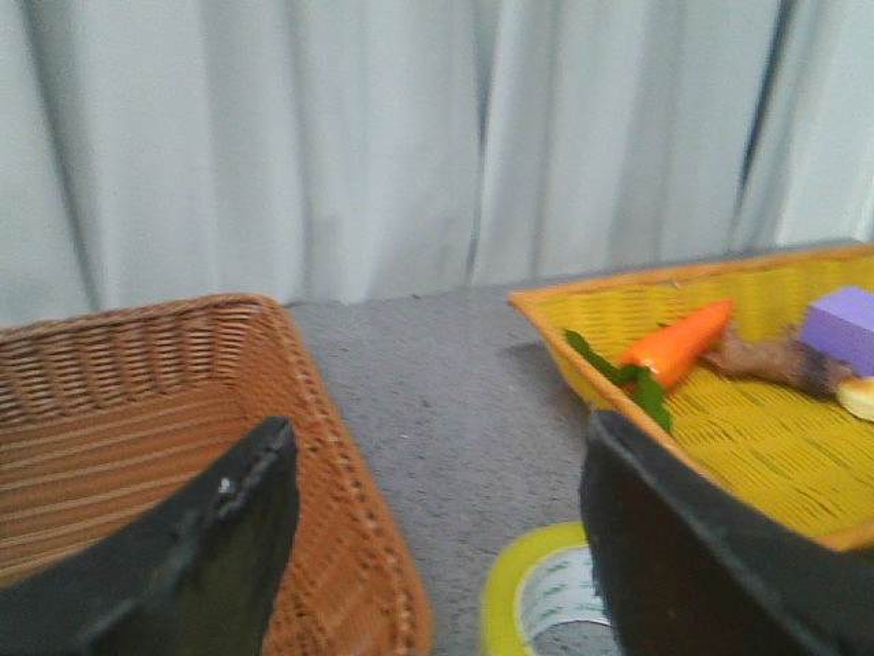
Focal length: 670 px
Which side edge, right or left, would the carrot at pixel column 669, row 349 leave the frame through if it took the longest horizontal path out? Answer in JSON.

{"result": "left"}

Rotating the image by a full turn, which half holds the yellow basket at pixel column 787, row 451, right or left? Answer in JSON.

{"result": "right"}

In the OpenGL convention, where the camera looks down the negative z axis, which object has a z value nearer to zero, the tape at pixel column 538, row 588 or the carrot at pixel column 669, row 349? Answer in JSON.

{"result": "the tape"}

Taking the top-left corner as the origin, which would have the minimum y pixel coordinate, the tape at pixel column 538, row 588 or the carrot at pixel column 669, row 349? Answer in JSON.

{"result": "the carrot"}

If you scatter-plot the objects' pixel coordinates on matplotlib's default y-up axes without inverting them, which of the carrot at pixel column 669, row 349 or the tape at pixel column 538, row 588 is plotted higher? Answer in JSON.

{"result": "the tape"}

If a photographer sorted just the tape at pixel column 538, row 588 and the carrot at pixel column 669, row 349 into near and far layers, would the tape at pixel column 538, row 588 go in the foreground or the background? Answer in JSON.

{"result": "the foreground"}

